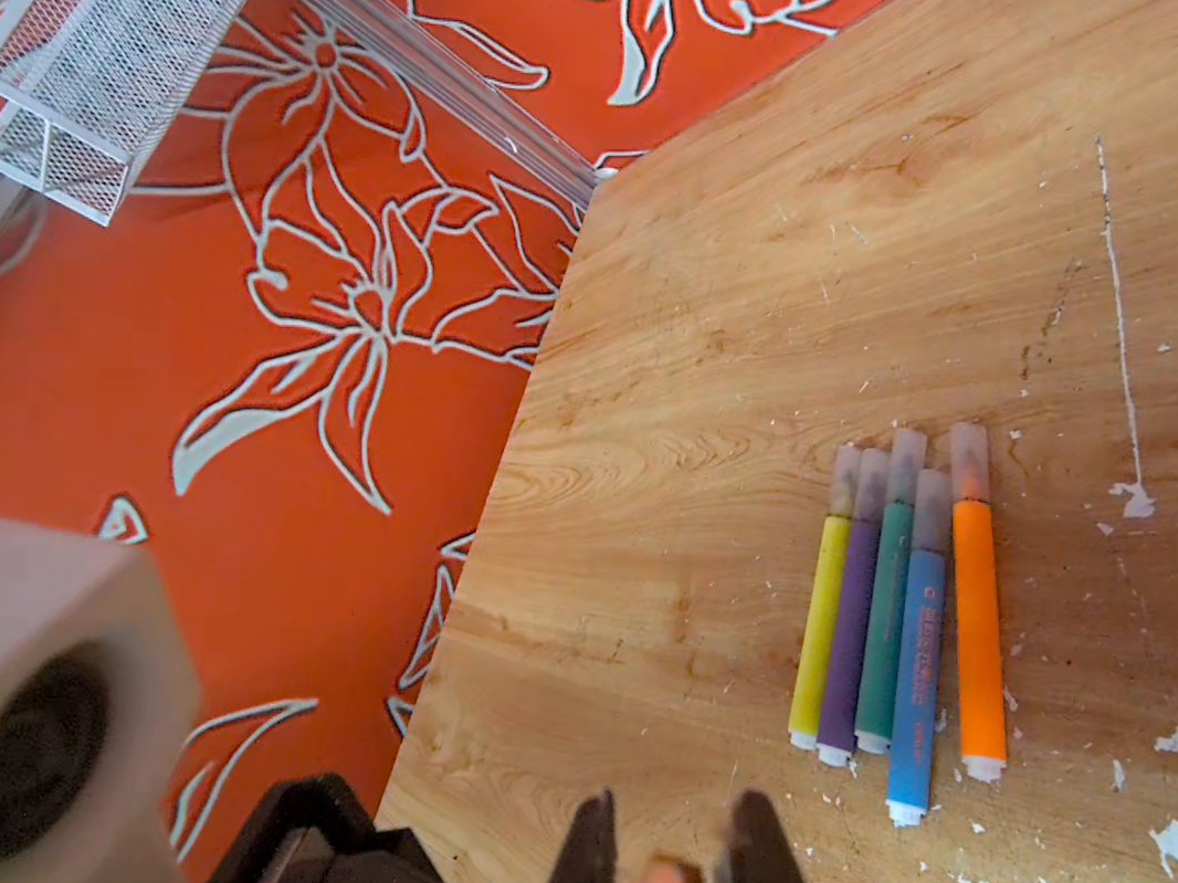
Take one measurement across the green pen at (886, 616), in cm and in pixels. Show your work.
Actual size ≈ 13.5 cm
Opposite edges: (870, 751), (909, 429)
Apparent size = √((909 − 870)² + (751 − 429)²) = 324 px
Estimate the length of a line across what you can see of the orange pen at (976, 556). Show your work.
Actual size ≈ 13.4 cm
Opposite edges: (971, 423), (985, 780)
Apparent size = √((985 − 971)² + (780 − 423)²) = 357 px
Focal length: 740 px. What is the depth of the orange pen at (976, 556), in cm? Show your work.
Distance = focal length × actual size ÷ apparent size = 740 × 13.4 ÷ 357 = 27.8 cm
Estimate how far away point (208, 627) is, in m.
0.598
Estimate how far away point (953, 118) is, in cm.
43.4
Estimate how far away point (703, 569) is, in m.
0.437
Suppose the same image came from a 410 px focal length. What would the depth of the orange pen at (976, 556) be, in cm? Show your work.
Distance = focal length × actual size ÷ apparent size = 410 × 13.4 ÷ 357 = 15.4 cm
